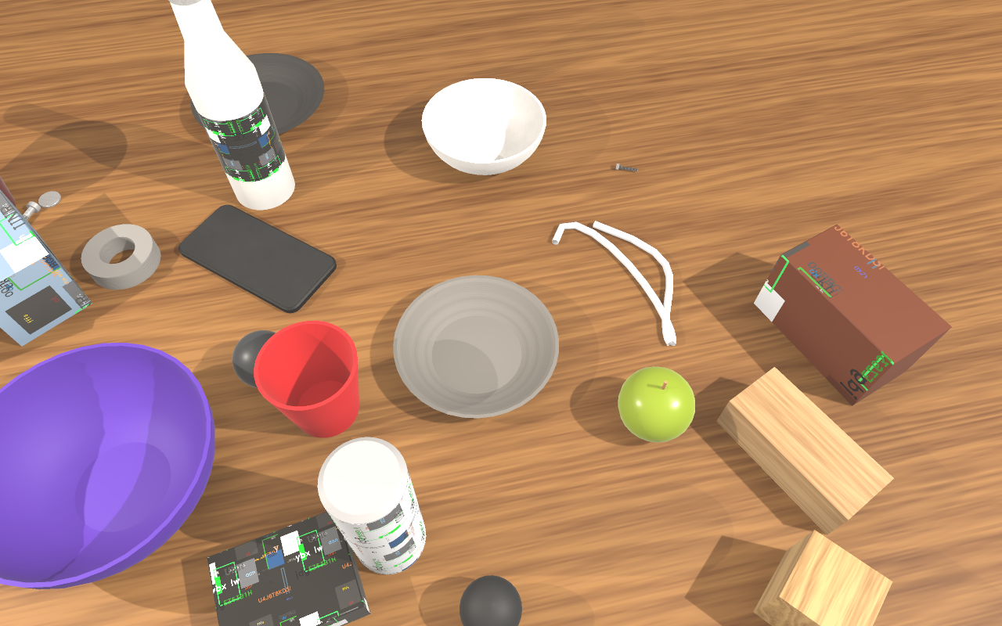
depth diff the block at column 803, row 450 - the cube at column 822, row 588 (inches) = 2.7
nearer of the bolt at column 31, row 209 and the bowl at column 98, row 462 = bowl
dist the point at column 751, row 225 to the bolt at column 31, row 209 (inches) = 28.1
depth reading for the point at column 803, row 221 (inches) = 27.1
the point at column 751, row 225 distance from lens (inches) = 27.0
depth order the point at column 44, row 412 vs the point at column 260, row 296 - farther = point at column 260, row 296
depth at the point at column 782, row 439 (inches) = 20.5
